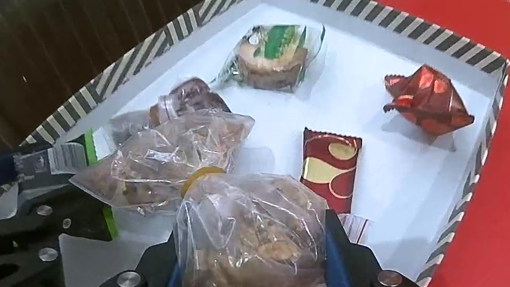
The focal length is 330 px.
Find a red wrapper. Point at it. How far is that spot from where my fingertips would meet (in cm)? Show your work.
Where the fingertips would meet: pixel (258, 222), depth ≈ 12.9 cm
Red wrapper: pixel (331, 157), depth ≈ 16.8 cm
Forward = object depth − fingertip depth = 16.8 − 12.9 = 3.9 cm
Right of the fingertips ≈ 3.9 cm
Down from the fingertips ≈ -2.4 cm
Total distance = √(forward² + right² + down²) = √(3.9² + 3.9² + (-2.4)²) = 6.0 cm
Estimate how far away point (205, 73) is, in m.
0.241
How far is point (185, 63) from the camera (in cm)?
25.1
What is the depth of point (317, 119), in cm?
20.0
